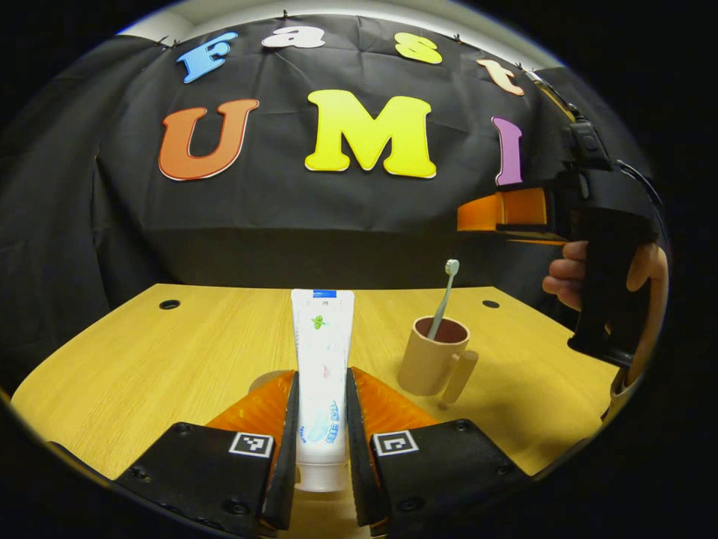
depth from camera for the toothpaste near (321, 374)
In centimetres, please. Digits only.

12.3

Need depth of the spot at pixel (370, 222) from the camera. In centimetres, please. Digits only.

56.9

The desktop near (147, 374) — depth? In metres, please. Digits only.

0.195

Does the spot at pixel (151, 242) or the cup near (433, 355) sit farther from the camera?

spot at pixel (151, 242)

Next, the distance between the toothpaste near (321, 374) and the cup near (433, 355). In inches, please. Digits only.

6.0

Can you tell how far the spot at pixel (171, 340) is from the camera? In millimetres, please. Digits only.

286

